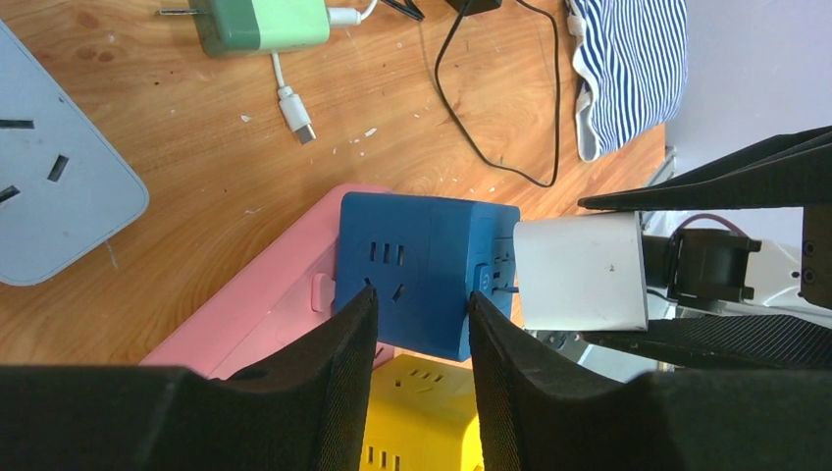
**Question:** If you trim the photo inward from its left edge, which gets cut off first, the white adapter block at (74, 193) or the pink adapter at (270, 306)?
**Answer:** The white adapter block

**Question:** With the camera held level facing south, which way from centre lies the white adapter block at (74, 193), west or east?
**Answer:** East

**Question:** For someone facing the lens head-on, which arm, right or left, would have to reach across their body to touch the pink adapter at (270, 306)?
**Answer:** Left

